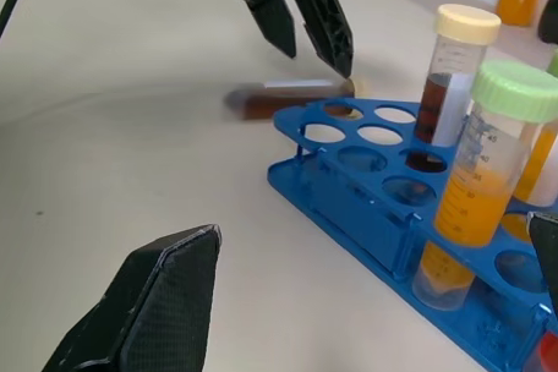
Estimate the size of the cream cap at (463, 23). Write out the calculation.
Real span ≈ 3.1 cm
Edges: (437, 17), (496, 32)
Apparent span = √((496 - 437)² + (32 - 17)²) = 61 px
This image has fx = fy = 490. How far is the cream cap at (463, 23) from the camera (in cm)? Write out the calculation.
Distance = focal length × real span / apparent span = 490 × 3.1 / 61 = 24.9 cm
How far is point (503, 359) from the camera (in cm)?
22.2
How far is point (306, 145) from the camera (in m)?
0.266
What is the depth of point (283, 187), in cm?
30.0
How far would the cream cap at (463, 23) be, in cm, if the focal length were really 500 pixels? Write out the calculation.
Distance = focal length × real span / apparent span = 500 × 3.1 / 61 = 25.4 cm
